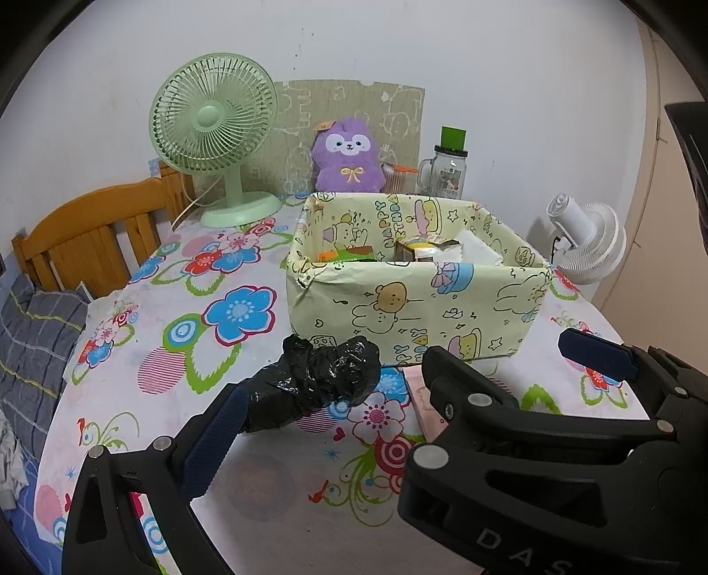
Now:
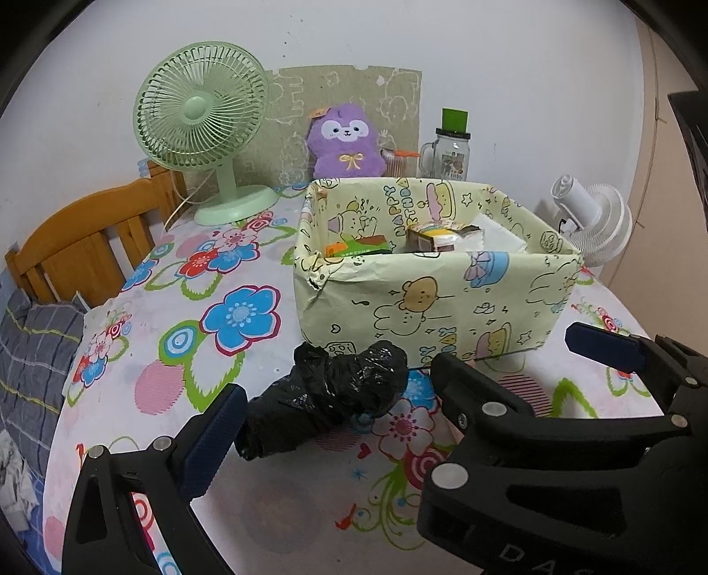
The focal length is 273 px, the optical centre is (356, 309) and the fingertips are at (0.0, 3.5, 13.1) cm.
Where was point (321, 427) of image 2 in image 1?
[303, 411]
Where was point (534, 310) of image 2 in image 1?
[503, 318]
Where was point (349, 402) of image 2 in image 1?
[327, 387]
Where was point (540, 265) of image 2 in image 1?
[505, 276]
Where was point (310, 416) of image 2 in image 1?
[295, 400]
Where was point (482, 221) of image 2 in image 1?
[464, 236]
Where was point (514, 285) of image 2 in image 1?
[480, 293]
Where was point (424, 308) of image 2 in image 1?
[396, 309]
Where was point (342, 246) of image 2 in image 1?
[333, 254]
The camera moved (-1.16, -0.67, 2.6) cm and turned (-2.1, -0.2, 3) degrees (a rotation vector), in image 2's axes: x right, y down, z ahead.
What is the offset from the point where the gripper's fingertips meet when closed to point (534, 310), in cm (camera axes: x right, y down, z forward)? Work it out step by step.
In image 1: (503, 318)
Lens distortion: too large to triangulate
Estimated depth ≈ 16.8 cm
Right of the camera ≈ 12.9 cm
Down from the camera ≈ 0.1 cm
Offset = (right, down, depth) - fingertips = (12.9, 0.1, 16.8) - (0.0, 3.5, 13.1) = (12.9, -3.4, 3.7) cm
Between the fingers? no
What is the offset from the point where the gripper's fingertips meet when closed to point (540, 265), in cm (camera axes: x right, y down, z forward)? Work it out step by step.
In image 1: (505, 276)
Lens distortion: too large to triangulate
Estimated depth ≈ 13.8 cm
Right of the camera ≈ 11.2 cm
Down from the camera ≈ -2.7 cm
Offset = (right, down, depth) - fingertips = (11.2, -2.7, 13.8) - (0.0, 3.5, 13.1) = (11.2, -6.2, 0.7) cm
Between the fingers? no
